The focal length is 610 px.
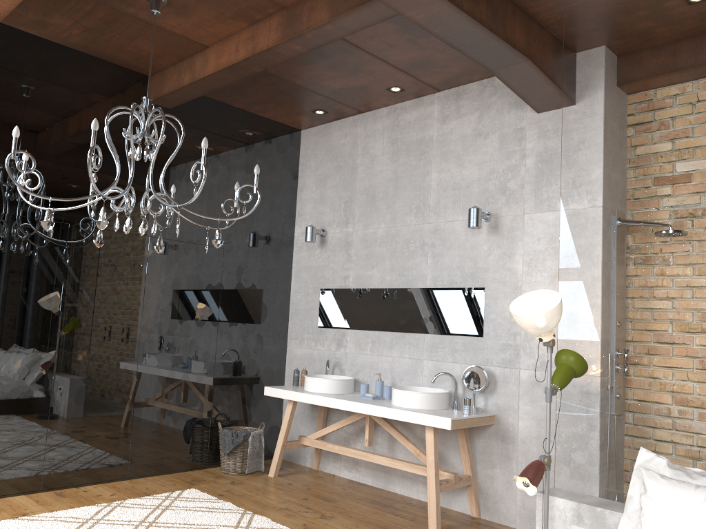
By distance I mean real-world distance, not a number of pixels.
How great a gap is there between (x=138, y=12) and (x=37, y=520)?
337 centimetres

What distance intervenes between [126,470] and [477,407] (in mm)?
2853

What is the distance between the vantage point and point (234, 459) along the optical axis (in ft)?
17.4

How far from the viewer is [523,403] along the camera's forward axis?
4.33 meters

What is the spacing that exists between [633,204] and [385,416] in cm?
224

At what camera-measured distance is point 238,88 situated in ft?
17.6

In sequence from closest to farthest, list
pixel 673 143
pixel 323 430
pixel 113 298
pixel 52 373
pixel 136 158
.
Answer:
pixel 673 143 < pixel 136 158 < pixel 52 373 < pixel 113 298 < pixel 323 430

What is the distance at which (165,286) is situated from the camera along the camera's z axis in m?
5.25

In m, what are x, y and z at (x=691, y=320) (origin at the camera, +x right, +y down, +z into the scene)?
(1.70, 0.28, 3.08)

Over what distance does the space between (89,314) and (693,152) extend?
14.0ft

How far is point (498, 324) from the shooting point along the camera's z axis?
4542 millimetres

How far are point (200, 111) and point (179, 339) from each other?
2063 millimetres

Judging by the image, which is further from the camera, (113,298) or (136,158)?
(113,298)

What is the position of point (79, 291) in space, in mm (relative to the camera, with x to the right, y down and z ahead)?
(-2114, 205, 4729)

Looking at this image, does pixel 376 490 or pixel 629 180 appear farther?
pixel 376 490

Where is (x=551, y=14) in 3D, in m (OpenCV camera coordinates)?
(1.25, -1.58, 3.85)

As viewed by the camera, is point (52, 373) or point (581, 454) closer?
point (581, 454)

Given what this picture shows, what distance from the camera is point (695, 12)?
323 cm

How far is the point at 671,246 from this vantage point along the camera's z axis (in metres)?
3.18

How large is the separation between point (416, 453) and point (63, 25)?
4.04m

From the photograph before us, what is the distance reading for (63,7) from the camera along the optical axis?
13.5 feet

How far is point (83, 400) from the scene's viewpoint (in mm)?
4722

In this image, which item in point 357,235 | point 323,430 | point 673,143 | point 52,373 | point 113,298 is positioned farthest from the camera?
point 357,235
